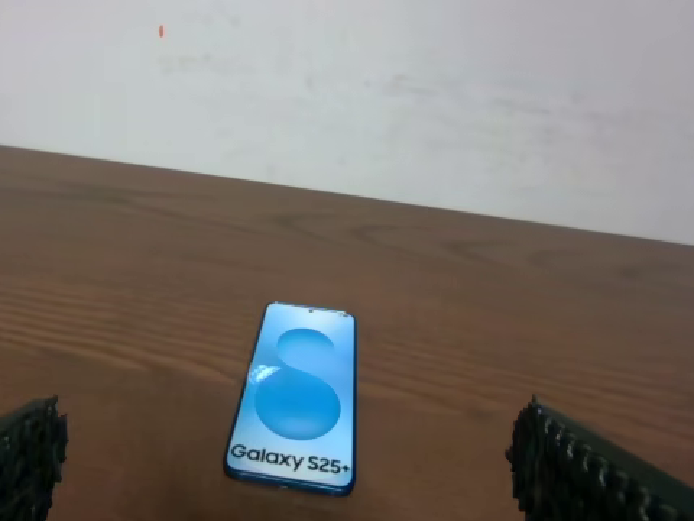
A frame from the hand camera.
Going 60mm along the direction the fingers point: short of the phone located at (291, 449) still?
yep
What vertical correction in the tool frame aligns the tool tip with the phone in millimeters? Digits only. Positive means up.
-146
